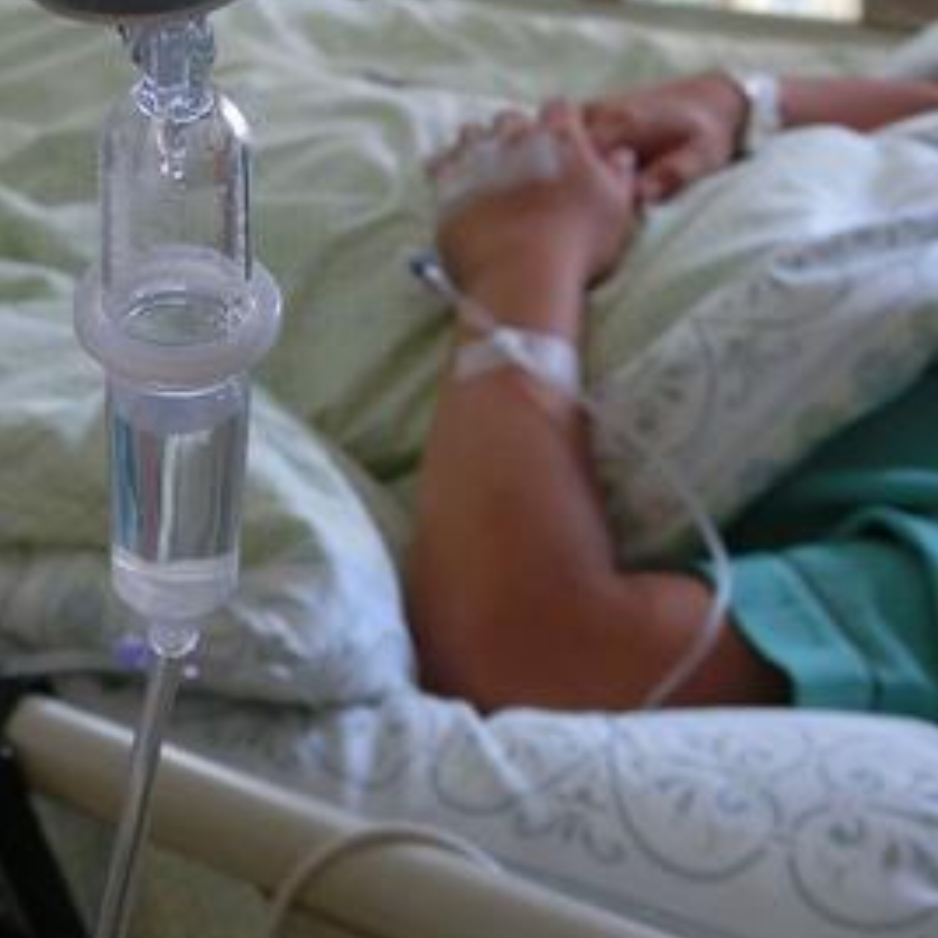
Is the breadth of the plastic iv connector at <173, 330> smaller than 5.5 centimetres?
Yes
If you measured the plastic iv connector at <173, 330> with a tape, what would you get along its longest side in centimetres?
9.0
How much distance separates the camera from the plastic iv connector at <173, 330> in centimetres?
48.2
